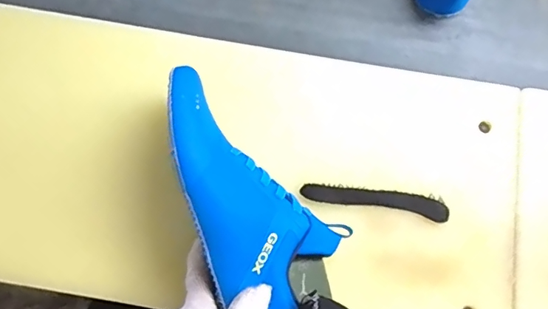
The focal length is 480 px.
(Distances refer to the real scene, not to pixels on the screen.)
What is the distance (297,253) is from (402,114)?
18.8cm

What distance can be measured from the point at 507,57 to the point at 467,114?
5.45 inches

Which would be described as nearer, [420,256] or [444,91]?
[420,256]

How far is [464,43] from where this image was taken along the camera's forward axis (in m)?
0.562

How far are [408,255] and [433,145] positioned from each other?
0.361 ft

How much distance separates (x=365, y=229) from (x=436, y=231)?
0.226 feet

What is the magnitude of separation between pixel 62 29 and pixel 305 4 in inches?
10.74

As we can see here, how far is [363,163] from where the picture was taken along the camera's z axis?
0.456 m

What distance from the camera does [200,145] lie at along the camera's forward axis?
369 millimetres

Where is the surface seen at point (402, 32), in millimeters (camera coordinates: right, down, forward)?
(152, -144, 565)

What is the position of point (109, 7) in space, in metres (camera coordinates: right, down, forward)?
(-0.193, -0.172, 0.560)

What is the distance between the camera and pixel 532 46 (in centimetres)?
56.6

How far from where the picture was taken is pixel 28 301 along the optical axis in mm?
1058

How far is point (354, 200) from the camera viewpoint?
447 millimetres

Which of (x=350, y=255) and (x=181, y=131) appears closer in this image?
(x=181, y=131)

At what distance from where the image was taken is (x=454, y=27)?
566mm

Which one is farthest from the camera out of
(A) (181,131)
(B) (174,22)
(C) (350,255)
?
(B) (174,22)

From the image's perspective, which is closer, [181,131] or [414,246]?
[181,131]

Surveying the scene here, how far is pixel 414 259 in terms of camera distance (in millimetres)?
434

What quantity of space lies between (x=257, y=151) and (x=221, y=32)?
0.579ft

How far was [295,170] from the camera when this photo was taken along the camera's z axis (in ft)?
1.487

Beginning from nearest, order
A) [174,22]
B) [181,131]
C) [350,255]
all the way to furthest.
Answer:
[181,131] → [350,255] → [174,22]

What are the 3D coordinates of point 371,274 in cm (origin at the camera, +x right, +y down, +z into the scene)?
(8.6, 10.6, 42.0)
